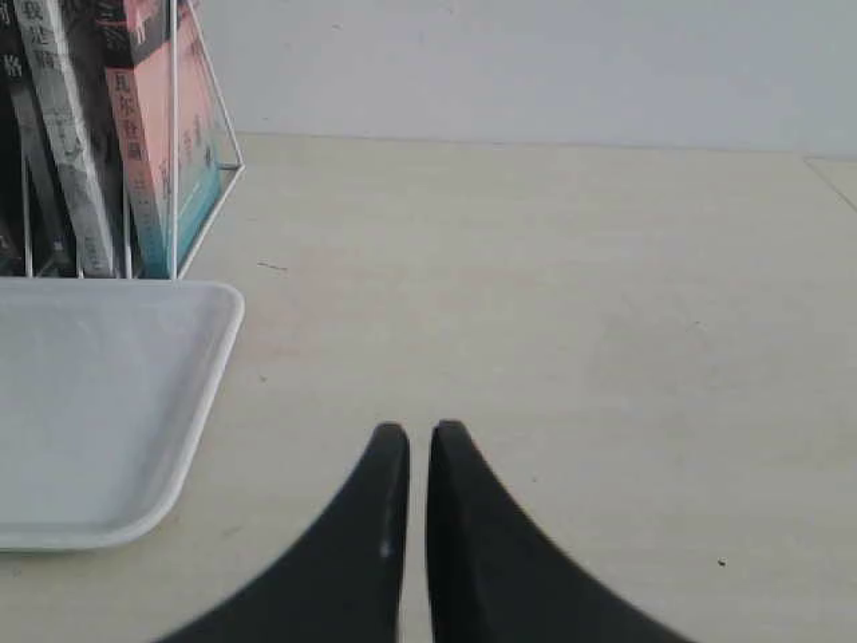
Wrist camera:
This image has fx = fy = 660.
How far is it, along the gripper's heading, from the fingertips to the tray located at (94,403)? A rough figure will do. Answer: 0.22 m
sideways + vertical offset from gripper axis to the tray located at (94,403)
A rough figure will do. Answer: 0.18 m left and 0.11 m down
